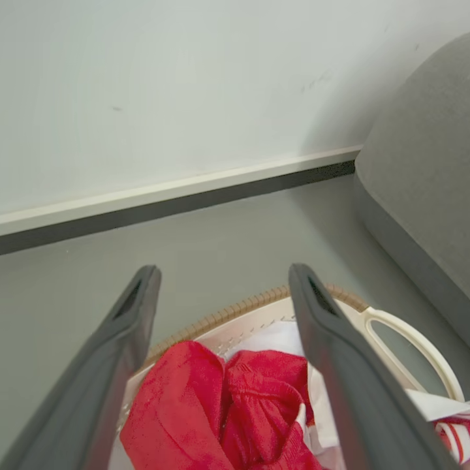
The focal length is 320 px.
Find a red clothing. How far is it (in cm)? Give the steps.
Position in the image: (219, 420)
Edges: (132, 405), (309, 405)
Span in pixels = 309 - 132 = 177 px
Actual span: about 15.4 cm
Distance from the camera = focal length * actual span / span in pixels = 320 * 15.4 / 177 = 27.8 cm
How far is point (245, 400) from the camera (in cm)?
26.4
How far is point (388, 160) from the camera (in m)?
0.450
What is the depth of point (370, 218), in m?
0.519
